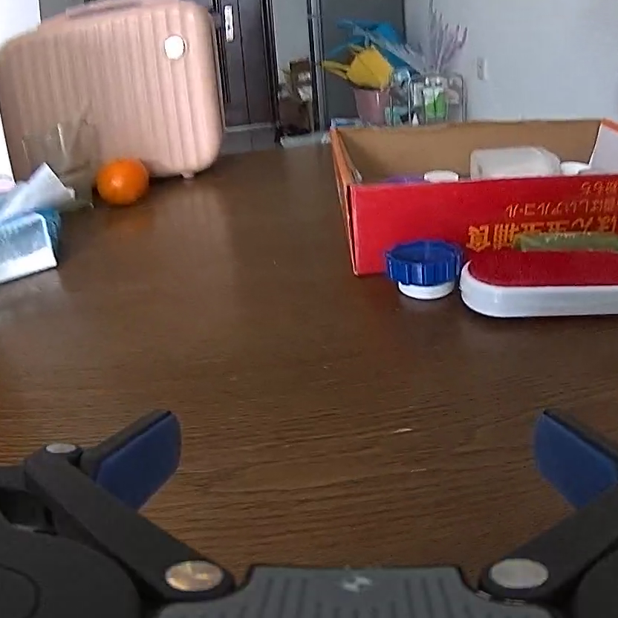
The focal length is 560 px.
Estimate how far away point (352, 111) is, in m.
3.205
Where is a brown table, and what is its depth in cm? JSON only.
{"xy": [252, 362], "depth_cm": 32.9}
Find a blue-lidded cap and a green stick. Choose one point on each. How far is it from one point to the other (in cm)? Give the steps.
Blue-lidded cap: at (424, 267), depth ~ 36.7 cm
Green stick: at (571, 243), depth ~ 39.3 cm
Gap across the image ~ 11.6 cm
Depth gap = 39.3 - 36.7 = 2.6 cm
Distance = sqrt(gap across the image**2 + depth gap**2) = sqrt(11.6**2 + 2.6**2) = 11.9 cm
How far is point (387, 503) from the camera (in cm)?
22.7
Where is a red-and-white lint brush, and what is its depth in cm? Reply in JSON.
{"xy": [556, 284], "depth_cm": 34.0}
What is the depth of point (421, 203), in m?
0.398
